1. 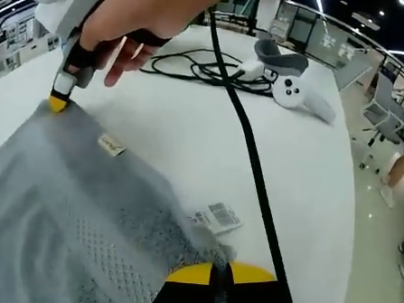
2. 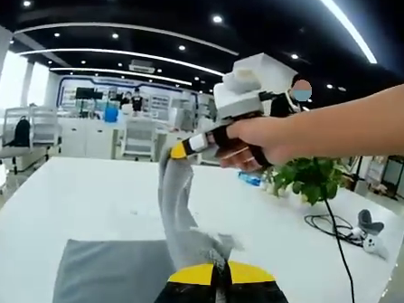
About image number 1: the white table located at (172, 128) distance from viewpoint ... 9.0 inches
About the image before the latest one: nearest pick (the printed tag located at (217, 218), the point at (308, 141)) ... the printed tag located at (217, 218)
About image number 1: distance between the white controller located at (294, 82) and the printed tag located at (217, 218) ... 11.6 inches
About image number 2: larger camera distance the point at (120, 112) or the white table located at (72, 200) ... the point at (120, 112)
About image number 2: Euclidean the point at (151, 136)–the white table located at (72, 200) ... 88.6 inches
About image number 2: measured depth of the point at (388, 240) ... 20.3 inches
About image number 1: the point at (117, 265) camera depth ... 3.9 inches
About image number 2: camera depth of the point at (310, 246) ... 19.5 inches
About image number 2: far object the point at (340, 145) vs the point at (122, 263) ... the point at (122, 263)
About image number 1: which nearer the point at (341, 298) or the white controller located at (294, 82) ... the point at (341, 298)
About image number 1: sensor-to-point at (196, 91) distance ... 12.3 inches
